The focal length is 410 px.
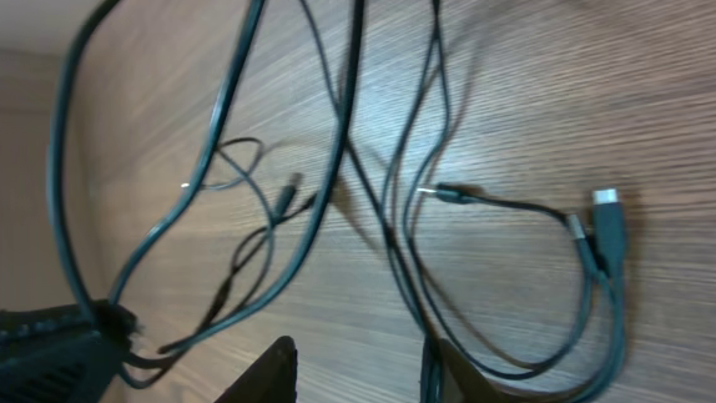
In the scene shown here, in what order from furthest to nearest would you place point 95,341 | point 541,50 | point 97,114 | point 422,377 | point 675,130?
point 97,114 > point 422,377 > point 541,50 > point 675,130 > point 95,341

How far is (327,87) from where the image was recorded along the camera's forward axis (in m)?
0.316

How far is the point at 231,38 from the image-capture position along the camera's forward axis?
40.0cm

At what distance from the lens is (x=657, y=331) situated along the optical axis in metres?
0.183

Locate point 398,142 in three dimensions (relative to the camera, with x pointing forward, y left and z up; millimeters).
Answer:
(274, -27, 39)

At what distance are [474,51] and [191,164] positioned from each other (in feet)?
1.238

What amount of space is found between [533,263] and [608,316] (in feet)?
0.141

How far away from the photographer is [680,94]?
0.553 feet

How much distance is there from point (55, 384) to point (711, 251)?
0.841ft

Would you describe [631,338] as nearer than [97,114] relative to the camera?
Yes

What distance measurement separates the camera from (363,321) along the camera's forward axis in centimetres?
31.8

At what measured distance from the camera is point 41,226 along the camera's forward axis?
770 mm

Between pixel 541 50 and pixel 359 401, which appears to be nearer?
pixel 541 50

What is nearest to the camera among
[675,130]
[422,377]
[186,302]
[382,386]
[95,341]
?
[95,341]

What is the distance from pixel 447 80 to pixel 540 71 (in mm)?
55

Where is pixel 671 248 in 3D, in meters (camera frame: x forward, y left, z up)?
(0.176, -0.140, -0.021)

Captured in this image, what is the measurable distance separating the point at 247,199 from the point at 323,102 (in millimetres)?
147

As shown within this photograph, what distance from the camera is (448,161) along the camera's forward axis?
24.9 centimetres

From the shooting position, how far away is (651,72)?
17.4 cm

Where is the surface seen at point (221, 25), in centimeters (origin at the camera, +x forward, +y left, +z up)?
(40.9, 13.7, 17.6)

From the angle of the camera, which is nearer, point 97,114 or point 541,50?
point 541,50

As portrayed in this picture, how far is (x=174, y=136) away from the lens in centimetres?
51.7

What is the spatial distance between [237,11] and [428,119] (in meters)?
0.243
